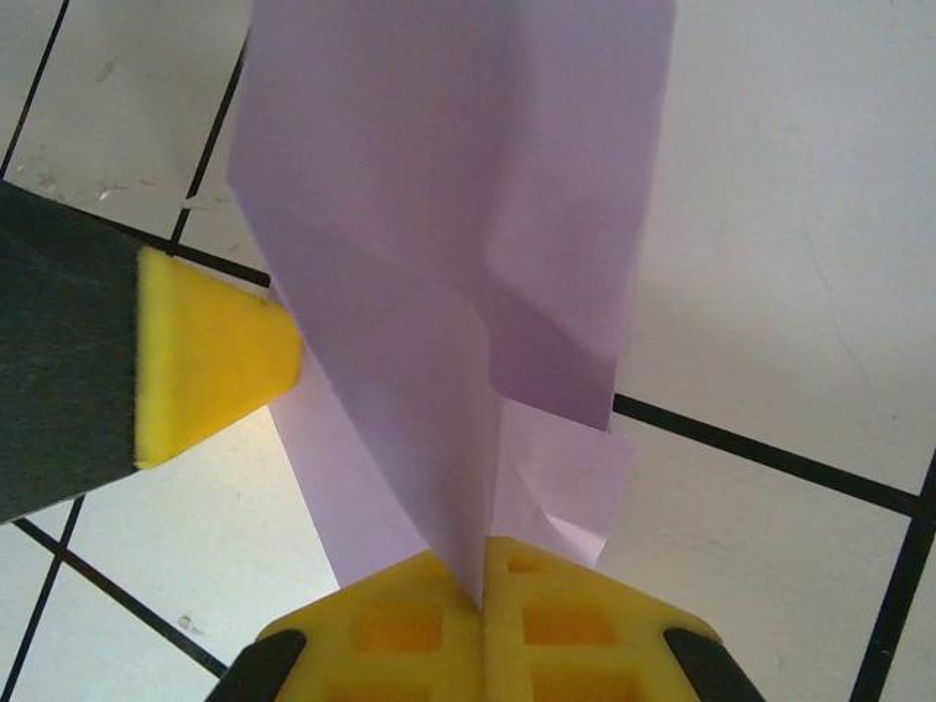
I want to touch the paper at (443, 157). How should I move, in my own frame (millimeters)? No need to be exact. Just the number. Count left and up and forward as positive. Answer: (8, 52, 85)
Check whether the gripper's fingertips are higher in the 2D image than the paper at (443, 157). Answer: no
